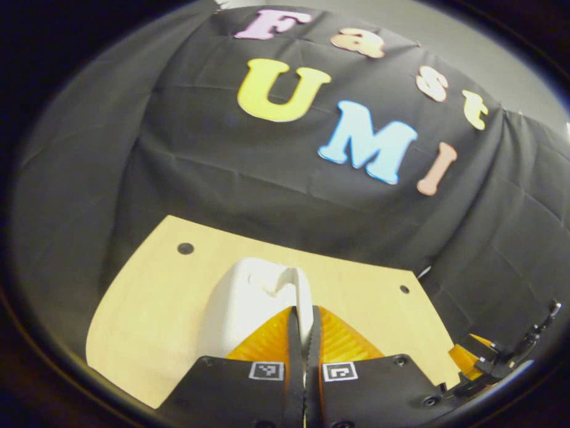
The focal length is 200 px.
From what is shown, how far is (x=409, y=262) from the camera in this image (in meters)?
1.057

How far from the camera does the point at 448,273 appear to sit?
0.766 m

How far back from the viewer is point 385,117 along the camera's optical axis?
709 millimetres

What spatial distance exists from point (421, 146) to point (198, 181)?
3.699ft

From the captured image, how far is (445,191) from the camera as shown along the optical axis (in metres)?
0.816

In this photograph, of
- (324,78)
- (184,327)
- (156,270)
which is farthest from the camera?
(324,78)

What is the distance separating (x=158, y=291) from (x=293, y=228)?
2.355 feet

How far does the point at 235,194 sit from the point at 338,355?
911mm

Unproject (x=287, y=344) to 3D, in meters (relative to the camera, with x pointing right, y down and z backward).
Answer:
(-0.001, 0.079, -0.082)

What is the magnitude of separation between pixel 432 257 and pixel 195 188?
4.782 ft

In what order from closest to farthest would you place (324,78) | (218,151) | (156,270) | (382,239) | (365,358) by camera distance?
(365,358)
(156,270)
(324,78)
(218,151)
(382,239)

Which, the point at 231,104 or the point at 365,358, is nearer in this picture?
the point at 365,358

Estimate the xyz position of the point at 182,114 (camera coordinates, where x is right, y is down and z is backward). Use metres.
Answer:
(-0.513, -0.544, -0.737)

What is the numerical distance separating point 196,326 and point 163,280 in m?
0.185

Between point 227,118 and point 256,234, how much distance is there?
0.665 meters

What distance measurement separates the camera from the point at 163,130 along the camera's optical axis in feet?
2.529

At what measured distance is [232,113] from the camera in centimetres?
74.3

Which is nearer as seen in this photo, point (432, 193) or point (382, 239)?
point (432, 193)

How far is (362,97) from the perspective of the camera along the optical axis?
0.674m

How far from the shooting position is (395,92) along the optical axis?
2.082 ft

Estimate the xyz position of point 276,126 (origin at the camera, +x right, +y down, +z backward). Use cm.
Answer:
(-4.4, -42.5, -76.7)

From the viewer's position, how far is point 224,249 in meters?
0.686

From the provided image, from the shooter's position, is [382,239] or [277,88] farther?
[382,239]
